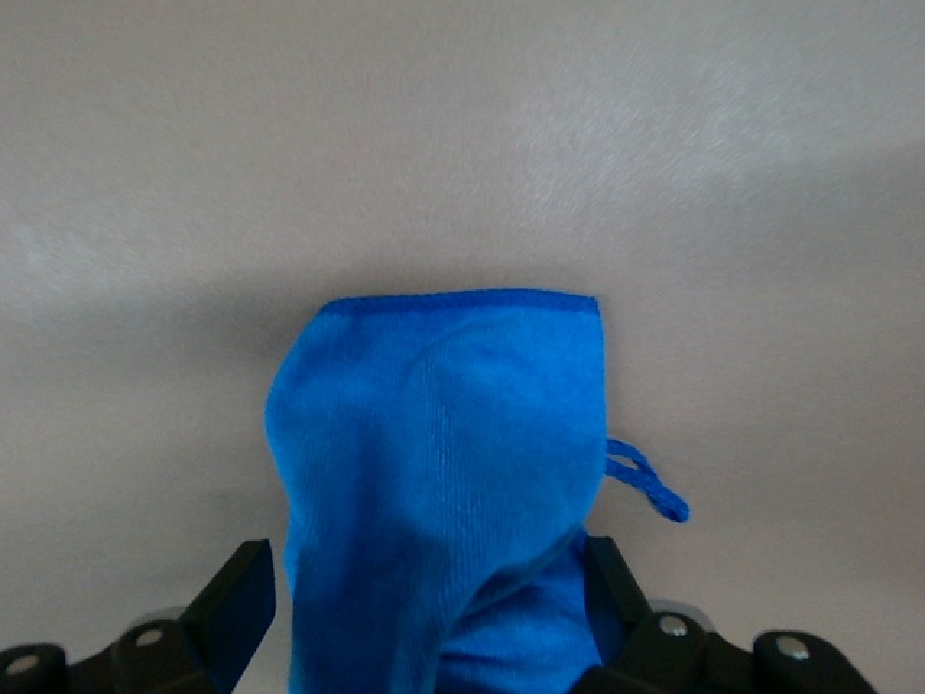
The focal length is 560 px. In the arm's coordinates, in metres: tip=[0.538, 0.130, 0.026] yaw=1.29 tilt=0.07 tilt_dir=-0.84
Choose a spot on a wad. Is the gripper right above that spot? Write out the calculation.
Wad: at (434, 464)
Where the gripper would land: (429, 552)
Offset right in the image ≈ 0.002 m
Offset up in the image ≈ 0.030 m
Image right, in the arm's axes = (cos(yaw), sin(yaw)) = (cos(1.29), sin(1.29)) = (0.277, 0.961)
Image up, in the arm's axes = (-sin(yaw), cos(yaw)) = (-0.961, 0.277)
Move = offset right · image right + offset up · image up = 0.002 · (0.277, 0.961) + 0.030 · (-0.961, 0.277) = (-0.028, 0.010) m
Target = tip + move = (0.538, 0.130) + (-0.028, 0.010) = (0.510, 0.140) m
Length of the move = √((-0.028)² + 0.010²) = 0.030 m
Lined up (within 0.02 m)? 0.030 ≥ 0.02, so no
